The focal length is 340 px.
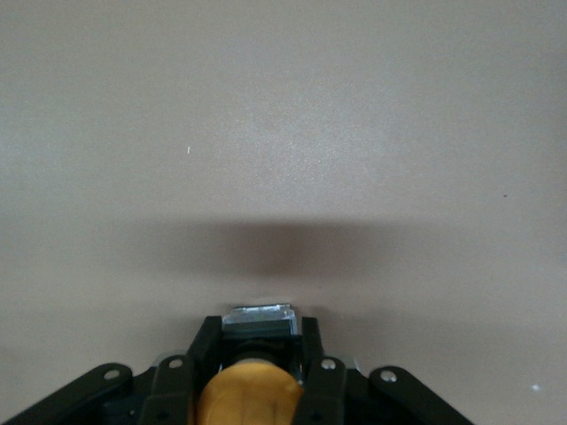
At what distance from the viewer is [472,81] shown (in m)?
0.18

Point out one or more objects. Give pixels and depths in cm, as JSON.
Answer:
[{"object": "yellow button", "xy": [248, 394], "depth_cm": 11.0}]

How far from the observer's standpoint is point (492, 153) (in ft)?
0.59

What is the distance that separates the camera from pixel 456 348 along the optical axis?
0.19 m

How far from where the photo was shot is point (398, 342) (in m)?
0.19

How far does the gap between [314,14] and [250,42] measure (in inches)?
1.44

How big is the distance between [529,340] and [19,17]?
33.0 centimetres

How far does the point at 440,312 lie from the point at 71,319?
20.9cm

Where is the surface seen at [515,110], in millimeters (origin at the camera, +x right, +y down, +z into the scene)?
(120, -54, 178)

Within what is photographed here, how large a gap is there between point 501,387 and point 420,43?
0.19 m

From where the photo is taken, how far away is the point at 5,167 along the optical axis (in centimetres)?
19.3

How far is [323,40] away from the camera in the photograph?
180 mm

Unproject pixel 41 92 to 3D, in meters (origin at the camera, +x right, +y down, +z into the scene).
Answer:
(-0.136, -0.068, 0.189)

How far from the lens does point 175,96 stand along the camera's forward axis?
0.19m

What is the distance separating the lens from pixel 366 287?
0.19 meters
